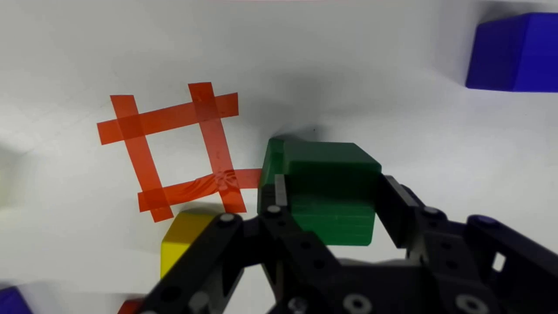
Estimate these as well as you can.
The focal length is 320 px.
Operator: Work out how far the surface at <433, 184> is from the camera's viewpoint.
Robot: 11.1in
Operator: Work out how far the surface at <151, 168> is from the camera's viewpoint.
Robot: 10.6in
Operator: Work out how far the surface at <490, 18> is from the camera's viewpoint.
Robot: 9.6in
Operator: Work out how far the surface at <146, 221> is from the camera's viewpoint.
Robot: 11.1in
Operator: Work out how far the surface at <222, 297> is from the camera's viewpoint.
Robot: 4.1in
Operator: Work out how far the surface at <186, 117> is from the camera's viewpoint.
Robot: 10.1in
